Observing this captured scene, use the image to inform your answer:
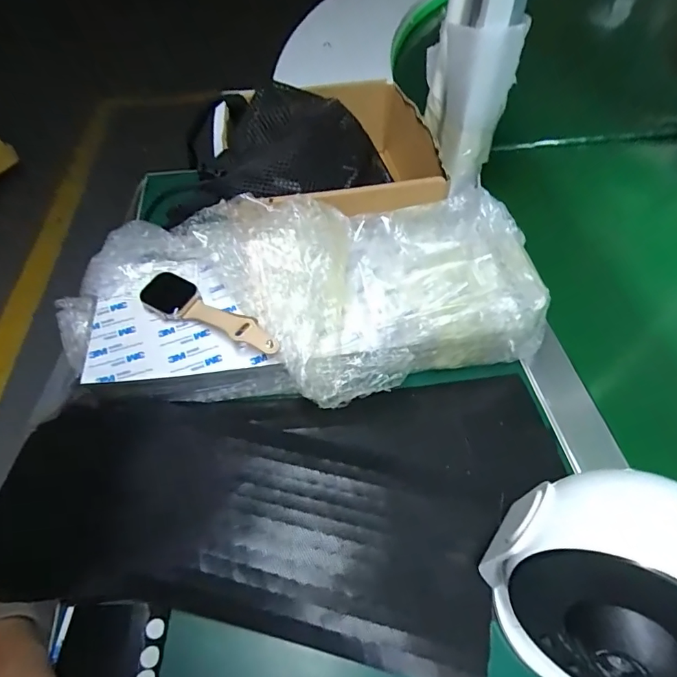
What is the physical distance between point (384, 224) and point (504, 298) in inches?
4.58

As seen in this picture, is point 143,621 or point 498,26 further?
point 498,26

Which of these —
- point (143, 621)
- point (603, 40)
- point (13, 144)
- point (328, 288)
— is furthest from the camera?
point (13, 144)

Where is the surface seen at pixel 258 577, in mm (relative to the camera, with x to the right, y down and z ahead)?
(-49, 145, 276)

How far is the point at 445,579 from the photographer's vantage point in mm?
326

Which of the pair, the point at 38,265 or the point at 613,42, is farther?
the point at 38,265

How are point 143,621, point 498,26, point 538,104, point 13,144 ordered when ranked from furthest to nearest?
point 13,144 > point 538,104 > point 498,26 > point 143,621

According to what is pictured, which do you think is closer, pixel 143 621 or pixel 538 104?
pixel 143 621

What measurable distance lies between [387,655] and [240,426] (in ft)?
0.609

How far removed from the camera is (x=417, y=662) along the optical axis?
0.841 feet

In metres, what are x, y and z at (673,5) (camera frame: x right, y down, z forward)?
(0.925, -0.919, 1.254)

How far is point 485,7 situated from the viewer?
38.6 centimetres

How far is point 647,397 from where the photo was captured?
2.998ft

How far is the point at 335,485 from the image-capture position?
36.6 centimetres

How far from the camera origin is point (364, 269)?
0.374 m

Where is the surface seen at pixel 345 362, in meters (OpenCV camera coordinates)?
(0.005, 0.018, 0.334)

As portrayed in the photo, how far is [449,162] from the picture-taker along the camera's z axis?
48.7cm

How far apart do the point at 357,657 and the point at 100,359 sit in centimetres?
26.4

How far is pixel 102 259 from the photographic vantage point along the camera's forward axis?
0.392 meters

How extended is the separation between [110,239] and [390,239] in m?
0.242

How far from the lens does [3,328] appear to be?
4.462 feet

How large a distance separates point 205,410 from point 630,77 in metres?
1.656

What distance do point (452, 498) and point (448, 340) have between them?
0.402 ft
